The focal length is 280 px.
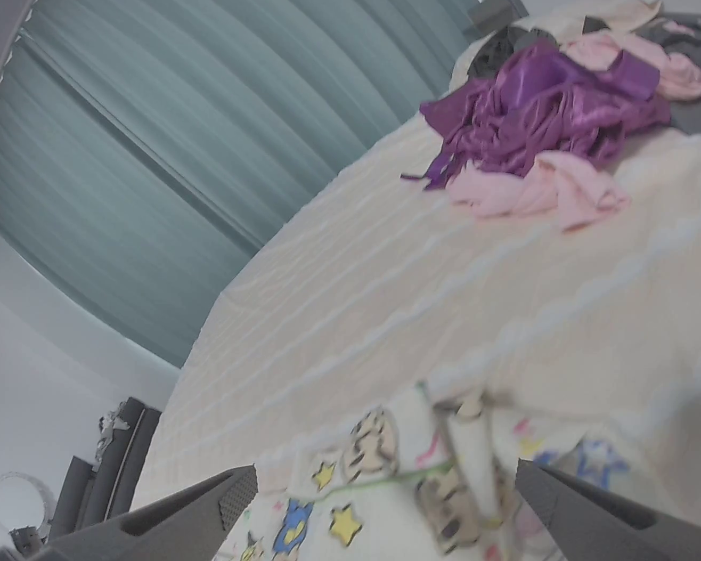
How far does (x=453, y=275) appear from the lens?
0.22 metres

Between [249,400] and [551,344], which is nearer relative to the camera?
[551,344]

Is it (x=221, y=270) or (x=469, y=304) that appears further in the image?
(x=221, y=270)

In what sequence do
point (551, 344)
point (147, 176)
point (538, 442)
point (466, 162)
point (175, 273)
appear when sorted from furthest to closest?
point (175, 273) > point (147, 176) > point (466, 162) > point (551, 344) > point (538, 442)

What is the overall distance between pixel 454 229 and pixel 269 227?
4.740ft

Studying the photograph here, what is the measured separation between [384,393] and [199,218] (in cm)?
169.5

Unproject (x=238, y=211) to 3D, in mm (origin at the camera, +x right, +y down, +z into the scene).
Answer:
(-630, -400, 1527)

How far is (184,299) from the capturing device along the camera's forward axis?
5.985 feet

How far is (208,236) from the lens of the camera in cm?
159.9

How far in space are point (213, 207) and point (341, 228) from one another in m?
1.26

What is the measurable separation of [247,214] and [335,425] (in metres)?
1.53

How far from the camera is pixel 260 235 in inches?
63.00

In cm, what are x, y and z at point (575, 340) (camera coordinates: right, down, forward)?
(12.1, 2.8, 11.9)

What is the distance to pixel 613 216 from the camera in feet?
0.48

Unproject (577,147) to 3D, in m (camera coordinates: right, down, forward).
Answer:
(0.173, -0.114, 0.170)

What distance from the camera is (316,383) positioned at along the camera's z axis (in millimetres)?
261

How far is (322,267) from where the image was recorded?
0.48 meters

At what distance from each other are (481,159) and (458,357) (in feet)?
0.77

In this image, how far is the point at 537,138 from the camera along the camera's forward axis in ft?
0.63

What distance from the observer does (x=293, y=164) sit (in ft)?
4.59

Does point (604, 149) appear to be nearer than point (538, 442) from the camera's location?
No

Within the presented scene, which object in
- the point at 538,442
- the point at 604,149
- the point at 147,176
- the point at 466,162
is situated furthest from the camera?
the point at 147,176

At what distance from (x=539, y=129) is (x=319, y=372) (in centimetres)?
30.0
